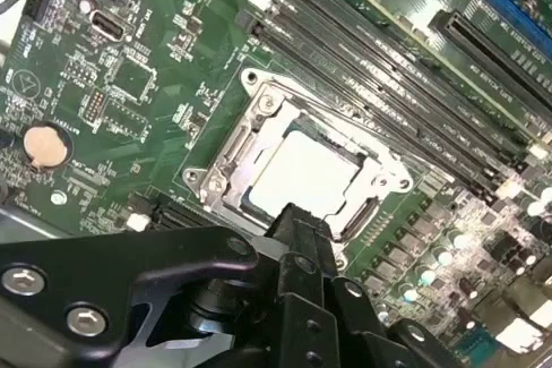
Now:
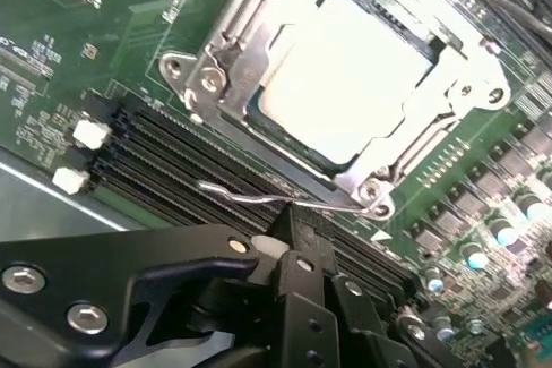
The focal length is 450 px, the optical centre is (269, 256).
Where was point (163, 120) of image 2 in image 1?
[184, 210]
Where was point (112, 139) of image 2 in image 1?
[151, 224]
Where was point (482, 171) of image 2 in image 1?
[403, 233]
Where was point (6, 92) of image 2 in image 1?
[76, 196]
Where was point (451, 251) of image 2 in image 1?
[392, 290]
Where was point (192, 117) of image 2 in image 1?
[204, 207]
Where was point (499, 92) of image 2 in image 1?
[406, 181]
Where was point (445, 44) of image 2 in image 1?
[366, 156]
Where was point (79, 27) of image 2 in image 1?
[129, 154]
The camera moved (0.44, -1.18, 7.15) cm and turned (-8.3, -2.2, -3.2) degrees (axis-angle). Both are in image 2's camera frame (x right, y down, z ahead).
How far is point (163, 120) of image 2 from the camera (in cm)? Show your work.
Match in image 1: (184, 210)
Lens distortion: small
Corrected for the turn = (184, 210) rotated by (8.3, 2.2, 3.2) degrees = (204, 139)
Parallax in x = 204 - 163 = 41 px
Pixels from centre = 204 - 269 = -65 px
Depth = (focal length * move right - pixels from centre * move ahead) / parallax = (450 * 0.44 - (-65) * 7.15) / 41 = (198 - (-464.75)) / 41 = 662.75 / 41 = 16.2 cm
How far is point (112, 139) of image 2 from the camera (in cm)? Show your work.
Match in image 1: (151, 224)
Lens distortion: small
Corrected for the turn = (151, 224) rotated by (8.3, 2.2, 3.2) degrees = (171, 152)
Parallax in x = 171 - 112 = 59 px
Pixels from centre = 171 - 269 = -98 px
Depth = (focal length * move right - pixels from centre * move ahead) / parallax = (450 * 0.44 - (-98) * 7.15) / 59 = (198 - (-700.7)) / 59 = 898.7 / 59 = 15.2 cm
